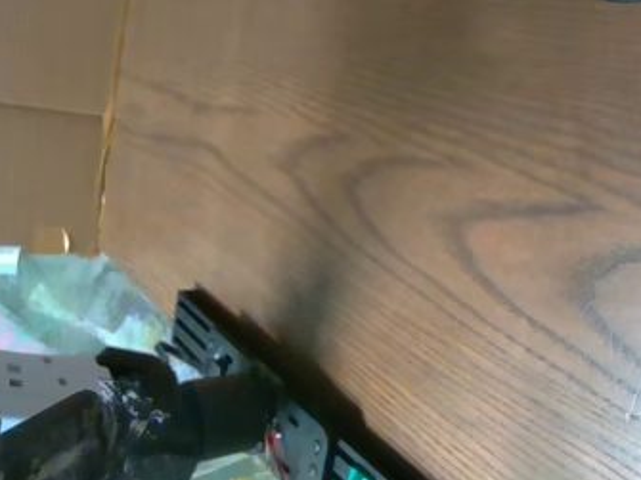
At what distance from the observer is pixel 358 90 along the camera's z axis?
0.464 metres

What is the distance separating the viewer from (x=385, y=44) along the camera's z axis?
43.9cm

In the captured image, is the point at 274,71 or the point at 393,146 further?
the point at 274,71

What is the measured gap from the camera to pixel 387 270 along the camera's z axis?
0.436m

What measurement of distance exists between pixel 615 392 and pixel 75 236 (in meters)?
0.857

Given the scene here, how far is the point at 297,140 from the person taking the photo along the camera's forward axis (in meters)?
0.534

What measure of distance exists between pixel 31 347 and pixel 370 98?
2.502ft

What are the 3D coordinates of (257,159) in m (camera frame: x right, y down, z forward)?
(-0.057, -0.076, 0.591)

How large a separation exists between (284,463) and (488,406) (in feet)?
0.632

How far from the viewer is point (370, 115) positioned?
1.487ft

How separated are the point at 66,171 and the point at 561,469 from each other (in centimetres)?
82.7

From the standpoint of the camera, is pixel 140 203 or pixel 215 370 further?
pixel 140 203

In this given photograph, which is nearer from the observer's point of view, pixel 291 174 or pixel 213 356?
pixel 291 174

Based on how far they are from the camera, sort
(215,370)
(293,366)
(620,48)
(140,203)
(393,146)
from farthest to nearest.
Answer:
1. (140,203)
2. (215,370)
3. (293,366)
4. (393,146)
5. (620,48)

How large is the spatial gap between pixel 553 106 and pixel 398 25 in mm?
150

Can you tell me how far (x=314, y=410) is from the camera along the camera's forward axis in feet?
1.558

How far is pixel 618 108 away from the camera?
0.945 feet

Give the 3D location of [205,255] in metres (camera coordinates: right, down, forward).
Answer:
(-0.119, 0.015, 0.684)

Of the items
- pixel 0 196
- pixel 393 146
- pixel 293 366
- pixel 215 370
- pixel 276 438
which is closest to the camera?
pixel 393 146

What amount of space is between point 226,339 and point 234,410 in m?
0.095

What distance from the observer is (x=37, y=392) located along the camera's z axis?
39.0 cm

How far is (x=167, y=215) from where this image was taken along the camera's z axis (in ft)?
2.532

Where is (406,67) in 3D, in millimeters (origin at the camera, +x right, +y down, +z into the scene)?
(60, -119, 419)
